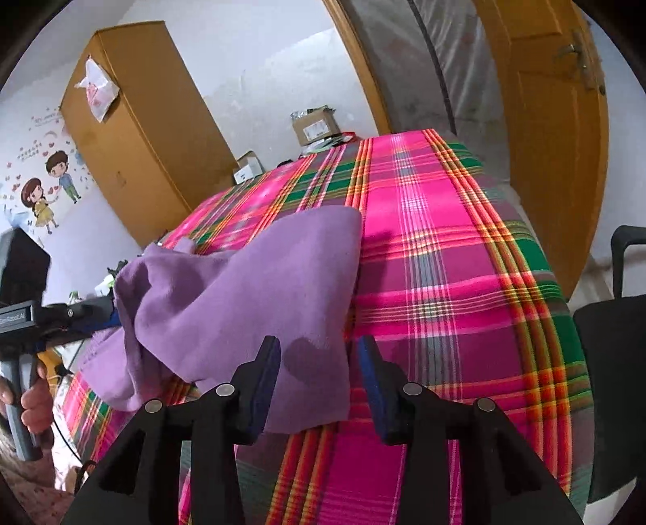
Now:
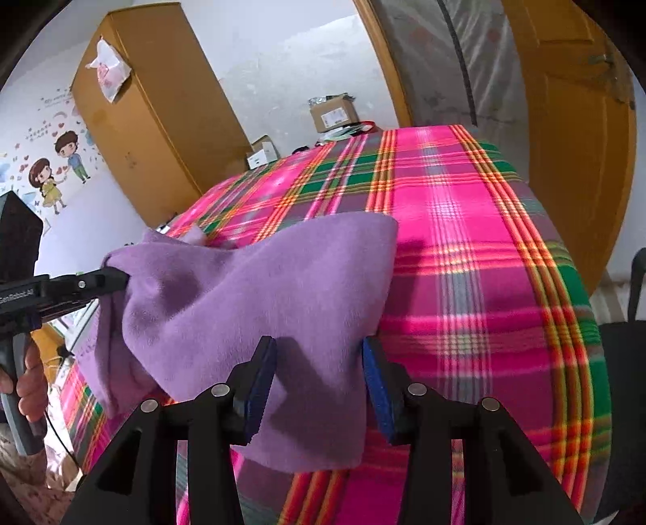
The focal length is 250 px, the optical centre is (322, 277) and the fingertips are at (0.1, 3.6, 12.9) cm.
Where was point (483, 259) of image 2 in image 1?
[445, 241]
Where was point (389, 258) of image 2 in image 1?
[356, 244]
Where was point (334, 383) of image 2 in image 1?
[318, 355]
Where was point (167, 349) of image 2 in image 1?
[175, 340]
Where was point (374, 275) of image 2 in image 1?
[345, 256]
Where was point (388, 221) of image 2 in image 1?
[354, 212]
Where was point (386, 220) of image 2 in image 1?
[352, 212]
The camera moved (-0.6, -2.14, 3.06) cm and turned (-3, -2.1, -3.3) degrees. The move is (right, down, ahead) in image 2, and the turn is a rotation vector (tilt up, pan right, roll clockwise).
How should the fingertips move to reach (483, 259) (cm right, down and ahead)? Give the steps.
In image 1: (445, 241)
Lens distortion: noticeable, but triangulation still works here
With the camera's turn undone = (445, 241) rotated by (3, 2.1, 3.3) degrees = (460, 234)
Parallax in y = 234 - 259 = -25 px
Pixels from centre = 234 - 277 = -43 px
Depth = (focal length * move down - pixels from centre * move ahead) / parallax = (250 * (-2.14) - (-43) * 3.06) / (-25) = (-535 - (-131.58)) / (-25) = -403.42 / (-25) = 16.1 cm
Right of the camera: about 12.3 cm
Down from the camera: about -1.3 cm
Offset = (right, down, depth) - fingertips = (12.3, -1.3, 16.1) - (0.1, 3.6, 12.9) = (12.2, -4.9, 3.2) cm
Would closing now pinch that exact spot? no
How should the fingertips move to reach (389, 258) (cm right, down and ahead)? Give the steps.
In image 1: (356, 244)
Lens distortion: small
With the camera's turn undone = (356, 244) rotated by (3, 2.1, 3.3) degrees = (368, 233)
Parallax in y = 233 - 258 = -25 px
Pixels from centre = 233 - 277 = -44 px
Depth = (focal length * move down - pixels from centre * move ahead) / parallax = (250 * (-2.14) - (-44) * 3.06) / (-25) = (-535 - (-134.64)) / (-25) = -400.36 / (-25) = 16.0 cm
Right of the camera = (x - centre x) * depth / focal length = (389 - 322) * 16.0 / 250 = 4.3 cm
Down from the camera = (y - centre y) * depth / focal length = (258 - 277) * 16.0 / 250 = -1.2 cm
Offset = (right, down, depth) - fingertips = (4.3, -1.2, 16.0) - (0.1, 3.6, 12.9) = (4.2, -4.8, 3.1) cm
Would closing now pinch that exact spot? no
